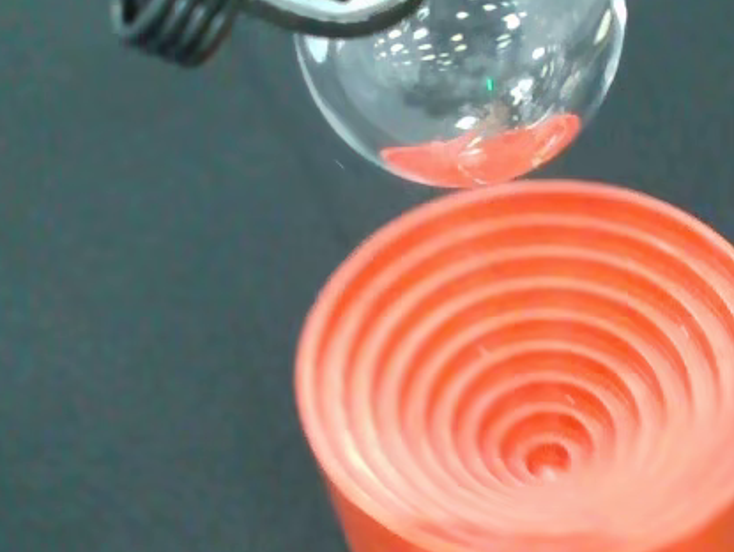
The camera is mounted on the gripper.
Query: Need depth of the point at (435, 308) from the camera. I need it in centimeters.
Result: 23.9 cm
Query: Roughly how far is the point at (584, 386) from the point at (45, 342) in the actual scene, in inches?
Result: 6.4 in
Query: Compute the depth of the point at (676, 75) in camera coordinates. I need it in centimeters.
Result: 33.2 cm
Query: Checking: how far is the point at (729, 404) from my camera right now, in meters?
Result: 0.213 m
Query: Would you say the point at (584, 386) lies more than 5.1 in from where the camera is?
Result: Yep
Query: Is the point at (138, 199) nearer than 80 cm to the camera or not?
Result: Yep
